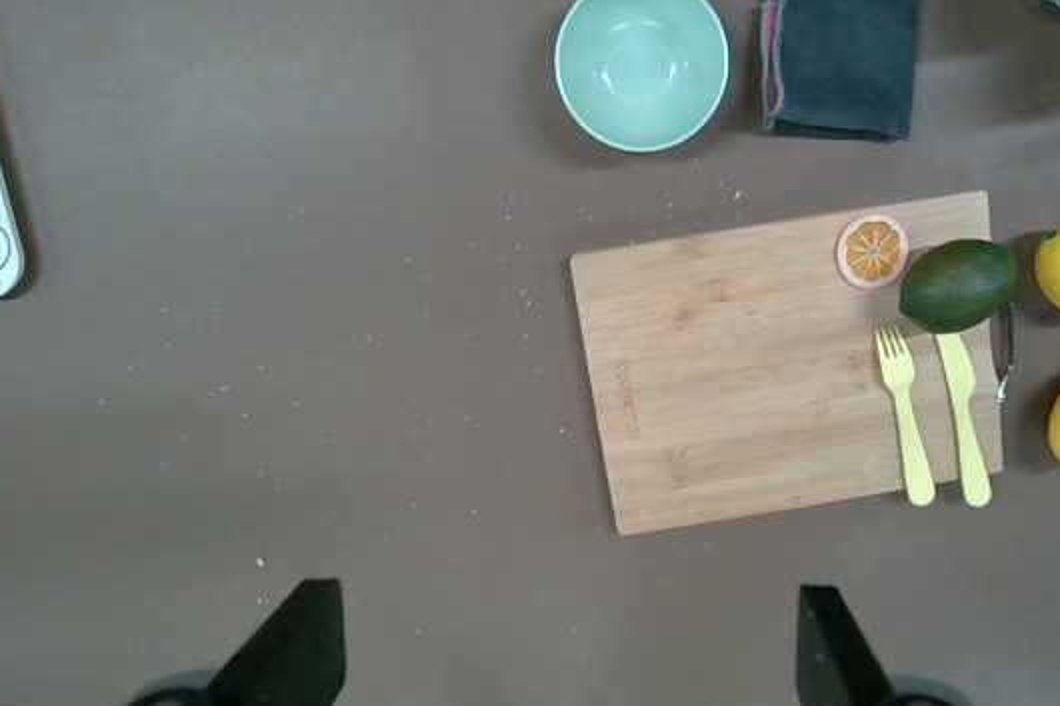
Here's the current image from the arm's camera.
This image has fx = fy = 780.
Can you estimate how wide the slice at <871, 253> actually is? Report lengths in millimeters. About 56mm.
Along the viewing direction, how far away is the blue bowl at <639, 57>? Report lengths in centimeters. About 56.7cm.
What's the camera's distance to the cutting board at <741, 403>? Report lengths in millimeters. About 625mm.
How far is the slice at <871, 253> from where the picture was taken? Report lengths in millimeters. About 600mm.
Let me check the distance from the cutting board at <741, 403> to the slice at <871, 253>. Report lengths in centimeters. About 15.6cm.
